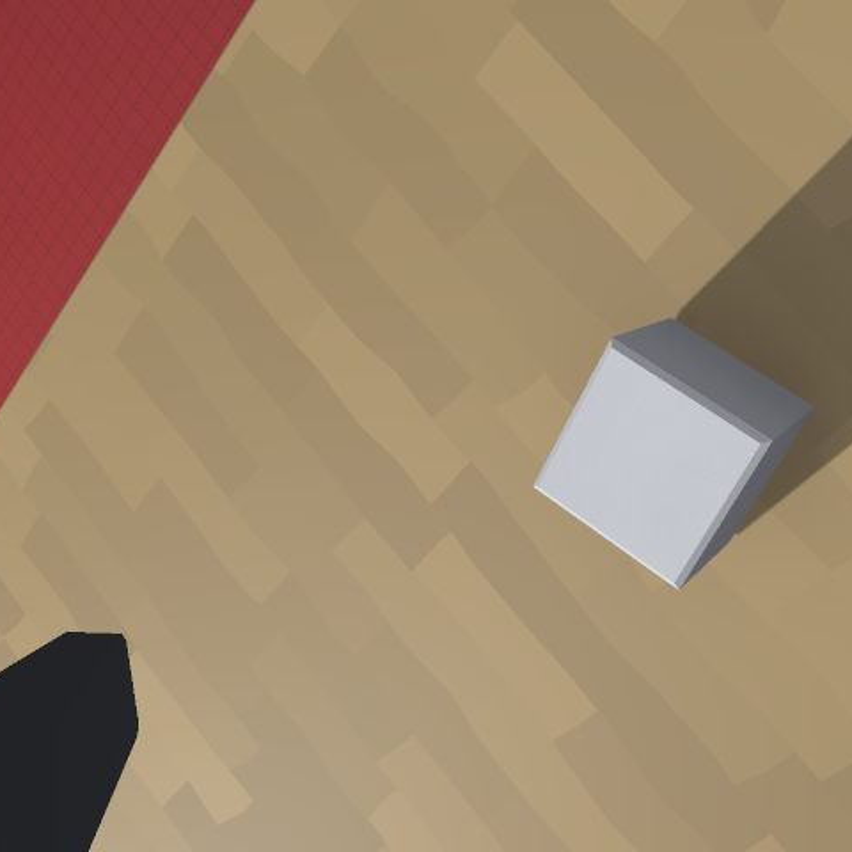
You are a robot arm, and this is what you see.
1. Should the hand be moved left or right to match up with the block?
right
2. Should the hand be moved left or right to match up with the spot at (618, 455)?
right
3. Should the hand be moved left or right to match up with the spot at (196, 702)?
left
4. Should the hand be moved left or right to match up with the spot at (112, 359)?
left
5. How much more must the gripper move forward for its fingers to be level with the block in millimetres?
122
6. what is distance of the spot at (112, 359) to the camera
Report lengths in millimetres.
362
